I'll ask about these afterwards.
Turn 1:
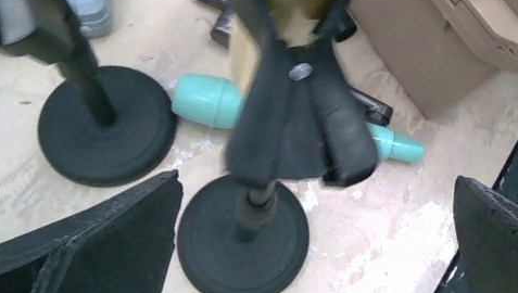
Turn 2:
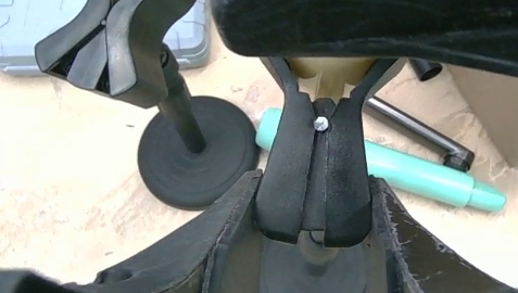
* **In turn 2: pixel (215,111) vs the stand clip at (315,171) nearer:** the stand clip at (315,171)
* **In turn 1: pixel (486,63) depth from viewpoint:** 0.324 m
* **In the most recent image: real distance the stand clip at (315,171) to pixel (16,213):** 0.393 m
